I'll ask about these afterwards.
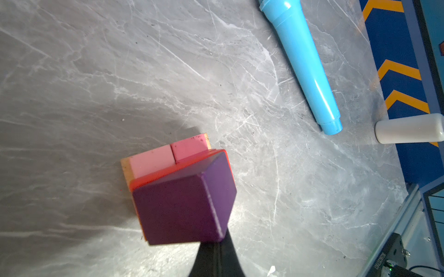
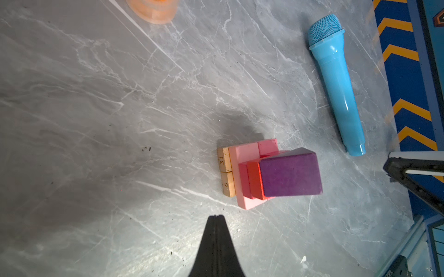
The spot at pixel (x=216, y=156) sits 178 mm from the camera.
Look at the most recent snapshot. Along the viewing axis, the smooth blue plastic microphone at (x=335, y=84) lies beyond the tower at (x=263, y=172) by 139 mm.
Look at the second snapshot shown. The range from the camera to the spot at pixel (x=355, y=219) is 301 mm.
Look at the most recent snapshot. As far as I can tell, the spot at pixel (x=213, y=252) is 66 mm from the camera.
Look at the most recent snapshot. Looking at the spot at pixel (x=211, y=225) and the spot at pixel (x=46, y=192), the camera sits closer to the spot at pixel (x=211, y=225).
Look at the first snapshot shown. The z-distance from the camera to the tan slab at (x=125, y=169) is 118 mm.
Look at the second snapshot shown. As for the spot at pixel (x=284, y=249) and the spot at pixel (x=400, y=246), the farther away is the spot at pixel (x=400, y=246).
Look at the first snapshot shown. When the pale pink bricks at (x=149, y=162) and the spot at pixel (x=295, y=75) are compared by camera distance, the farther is the spot at pixel (x=295, y=75).
